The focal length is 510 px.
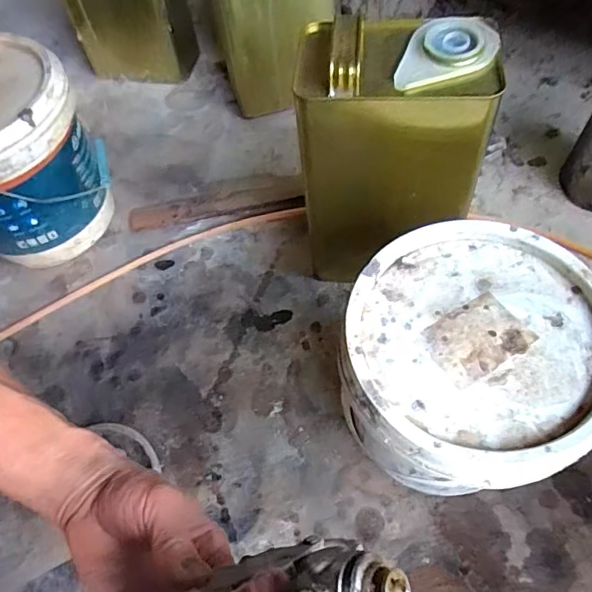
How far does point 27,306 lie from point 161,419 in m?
0.255

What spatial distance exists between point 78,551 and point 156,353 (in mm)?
295

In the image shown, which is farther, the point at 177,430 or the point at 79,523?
the point at 177,430

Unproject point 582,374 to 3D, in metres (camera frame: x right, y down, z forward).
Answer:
(0.205, 0.056, 0.355)

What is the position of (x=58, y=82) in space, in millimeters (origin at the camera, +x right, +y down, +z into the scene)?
(-251, -225, 552)

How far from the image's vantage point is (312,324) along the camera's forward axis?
1.937 ft

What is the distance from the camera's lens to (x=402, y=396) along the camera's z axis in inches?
14.19

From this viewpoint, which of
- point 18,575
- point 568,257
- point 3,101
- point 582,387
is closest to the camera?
point 582,387

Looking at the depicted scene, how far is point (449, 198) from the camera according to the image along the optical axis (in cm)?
48.4

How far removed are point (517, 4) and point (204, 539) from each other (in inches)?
38.19

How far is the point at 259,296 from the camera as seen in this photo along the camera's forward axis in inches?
24.32

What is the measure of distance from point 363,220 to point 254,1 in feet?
1.071

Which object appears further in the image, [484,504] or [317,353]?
[317,353]

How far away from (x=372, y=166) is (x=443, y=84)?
9.3 centimetres

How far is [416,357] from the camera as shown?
0.374m

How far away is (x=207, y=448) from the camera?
0.529m

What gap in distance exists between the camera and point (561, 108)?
0.733m

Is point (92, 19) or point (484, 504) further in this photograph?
point (92, 19)

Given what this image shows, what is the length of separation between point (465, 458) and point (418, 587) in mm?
197

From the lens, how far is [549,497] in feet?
1.556

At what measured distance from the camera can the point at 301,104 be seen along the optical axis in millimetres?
413

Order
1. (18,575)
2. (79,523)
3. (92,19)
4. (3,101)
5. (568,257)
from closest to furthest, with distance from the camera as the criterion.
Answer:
1. (79,523)
2. (568,257)
3. (18,575)
4. (3,101)
5. (92,19)

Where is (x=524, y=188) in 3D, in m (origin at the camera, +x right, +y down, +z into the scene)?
(0.298, -0.140, 0.663)
